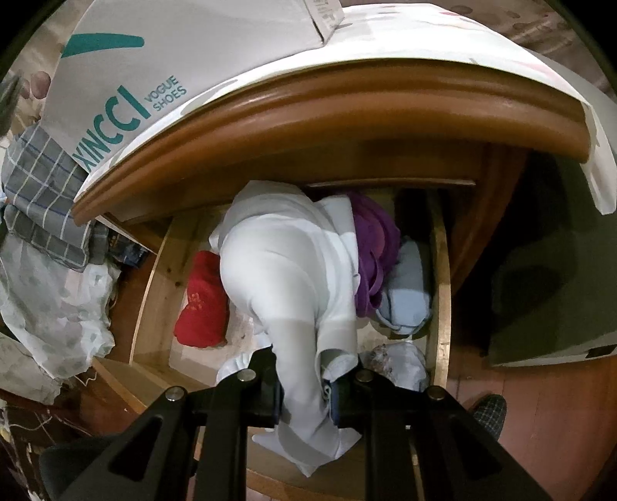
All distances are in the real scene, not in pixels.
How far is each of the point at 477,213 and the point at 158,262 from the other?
0.377 metres

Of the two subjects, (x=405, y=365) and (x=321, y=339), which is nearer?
(x=321, y=339)

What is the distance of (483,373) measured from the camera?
1.142ft

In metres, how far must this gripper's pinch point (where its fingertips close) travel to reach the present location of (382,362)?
0.101

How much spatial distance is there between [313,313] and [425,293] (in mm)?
140

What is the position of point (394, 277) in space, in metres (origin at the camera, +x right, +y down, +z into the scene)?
(0.079, 0.010, 0.198)

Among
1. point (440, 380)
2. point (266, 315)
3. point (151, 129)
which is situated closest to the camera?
point (266, 315)

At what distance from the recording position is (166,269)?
31.5 centimetres

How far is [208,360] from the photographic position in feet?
0.929

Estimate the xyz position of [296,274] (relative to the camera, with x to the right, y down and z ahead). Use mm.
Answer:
(-3, 3, 90)

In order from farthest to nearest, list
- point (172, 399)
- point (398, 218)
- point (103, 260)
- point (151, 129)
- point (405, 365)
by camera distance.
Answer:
point (103, 260) > point (398, 218) > point (405, 365) > point (151, 129) > point (172, 399)

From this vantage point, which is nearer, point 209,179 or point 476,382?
point 209,179

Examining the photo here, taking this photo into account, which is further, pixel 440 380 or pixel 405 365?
pixel 405 365

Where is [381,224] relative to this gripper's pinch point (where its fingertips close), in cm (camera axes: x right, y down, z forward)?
(5.8, -6.9, 4.7)

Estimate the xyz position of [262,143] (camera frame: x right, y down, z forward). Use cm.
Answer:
(-1.7, -4.8, 8.3)

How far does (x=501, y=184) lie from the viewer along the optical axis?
10.1cm

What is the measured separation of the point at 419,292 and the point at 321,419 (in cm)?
14.9

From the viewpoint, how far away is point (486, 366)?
1.151 ft

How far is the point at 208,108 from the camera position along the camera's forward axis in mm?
79

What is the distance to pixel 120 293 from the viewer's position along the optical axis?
0.888 meters

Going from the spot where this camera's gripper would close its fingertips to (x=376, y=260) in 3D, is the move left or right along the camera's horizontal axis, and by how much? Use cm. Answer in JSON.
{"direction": "right", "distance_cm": 5.8}

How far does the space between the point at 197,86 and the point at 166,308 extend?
1.010 ft

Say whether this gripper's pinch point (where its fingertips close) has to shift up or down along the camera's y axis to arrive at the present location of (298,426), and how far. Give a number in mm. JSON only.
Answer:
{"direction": "down", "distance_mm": 23}

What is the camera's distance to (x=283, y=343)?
0.081 metres

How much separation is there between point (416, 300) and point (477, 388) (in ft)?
1.220

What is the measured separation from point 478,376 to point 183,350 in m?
0.545

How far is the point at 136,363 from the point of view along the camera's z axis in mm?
245
